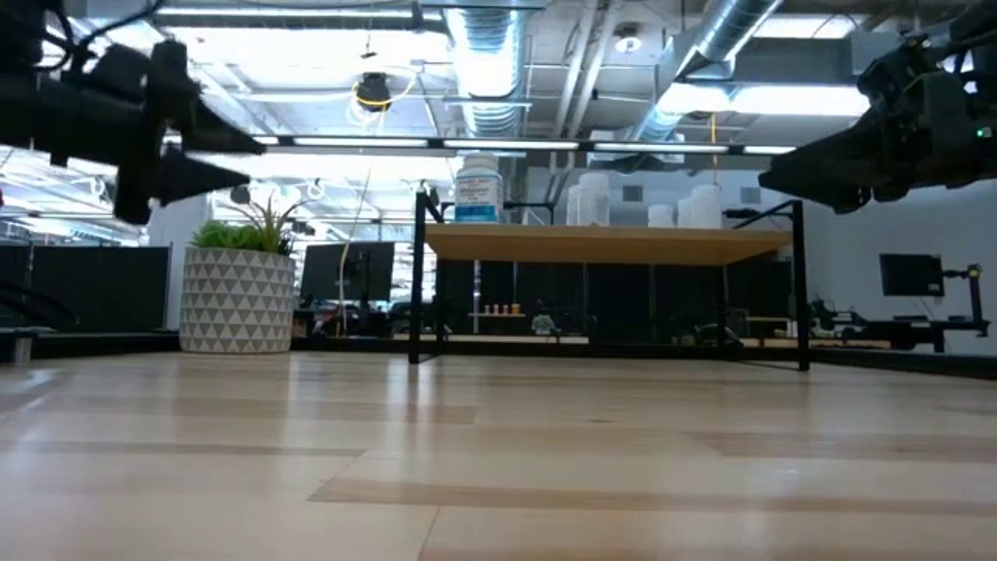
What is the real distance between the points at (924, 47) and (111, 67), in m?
0.62
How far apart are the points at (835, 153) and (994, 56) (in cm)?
13.5
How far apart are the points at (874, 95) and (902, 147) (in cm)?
10.1
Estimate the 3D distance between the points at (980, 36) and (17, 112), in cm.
70.8
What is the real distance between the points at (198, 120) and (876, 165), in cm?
53.0
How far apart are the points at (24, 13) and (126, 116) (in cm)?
8.7
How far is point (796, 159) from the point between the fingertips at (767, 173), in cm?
3.5
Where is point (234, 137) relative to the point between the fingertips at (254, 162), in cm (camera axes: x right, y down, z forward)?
0.2, -1.3, -4.0
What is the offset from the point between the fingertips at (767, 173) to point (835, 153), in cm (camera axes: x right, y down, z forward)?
2.7, -0.5, -4.7
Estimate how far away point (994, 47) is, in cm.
37.7
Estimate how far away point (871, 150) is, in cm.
37.4
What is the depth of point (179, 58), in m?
0.38
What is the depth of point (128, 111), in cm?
40.0
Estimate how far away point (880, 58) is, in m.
0.39
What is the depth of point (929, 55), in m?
0.36
